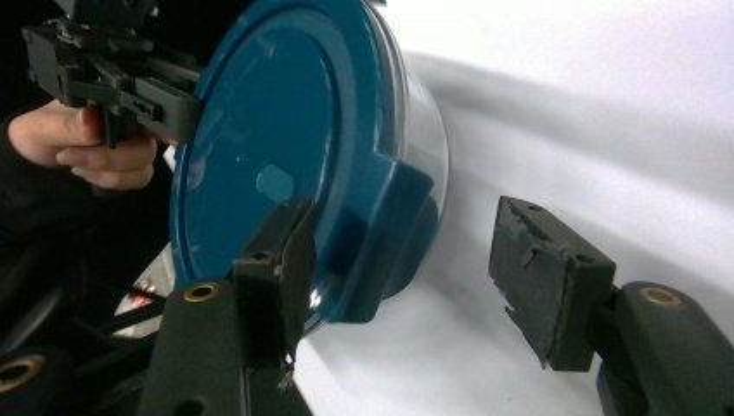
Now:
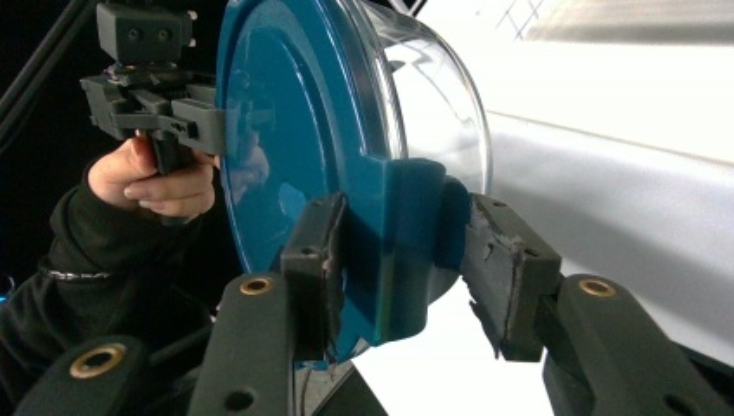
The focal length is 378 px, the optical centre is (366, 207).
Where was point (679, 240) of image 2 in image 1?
out of view
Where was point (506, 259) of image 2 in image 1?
on the gripper
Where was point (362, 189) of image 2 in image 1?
moved
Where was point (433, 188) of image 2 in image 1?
moved
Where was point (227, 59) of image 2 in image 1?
moved
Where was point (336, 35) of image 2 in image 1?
moved
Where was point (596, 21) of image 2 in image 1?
out of view
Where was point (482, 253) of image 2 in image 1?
on the gripper
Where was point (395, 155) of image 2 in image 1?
moved
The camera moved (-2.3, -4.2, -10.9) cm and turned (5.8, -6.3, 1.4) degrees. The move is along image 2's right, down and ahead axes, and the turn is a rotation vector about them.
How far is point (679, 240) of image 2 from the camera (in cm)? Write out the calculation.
Match in image 1: out of view, so can't triangulate
Depth by eye ≈ 21.4 cm
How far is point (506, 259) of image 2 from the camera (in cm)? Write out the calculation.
Match in image 1: it moves with the camera, so can't triangulate
Depth by eye ≈ 7.4 cm
